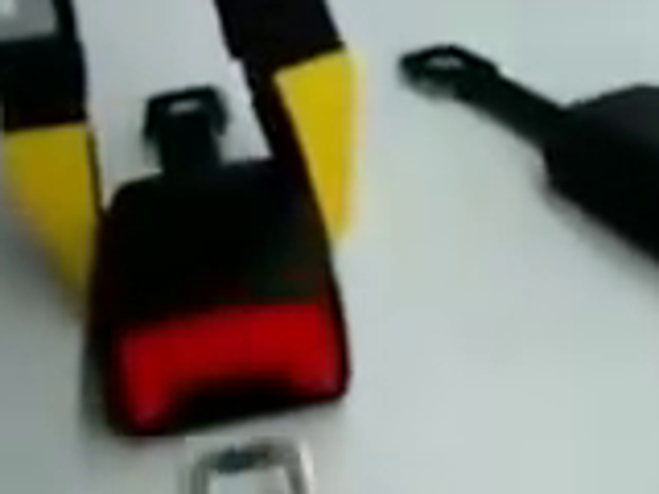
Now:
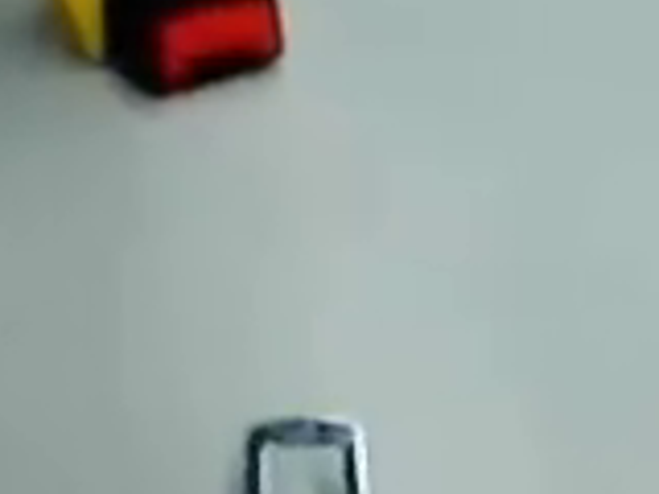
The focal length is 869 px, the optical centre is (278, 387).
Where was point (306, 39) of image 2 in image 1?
out of view
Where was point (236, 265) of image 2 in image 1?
out of view
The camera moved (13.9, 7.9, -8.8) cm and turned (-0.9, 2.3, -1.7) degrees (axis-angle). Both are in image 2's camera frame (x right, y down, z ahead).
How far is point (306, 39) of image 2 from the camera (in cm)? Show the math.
In image 1: out of view, so can't triangulate
Depth: about 32.1 cm
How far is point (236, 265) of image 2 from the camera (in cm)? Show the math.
In image 1: out of view, so can't triangulate
Depth: about 22.0 cm
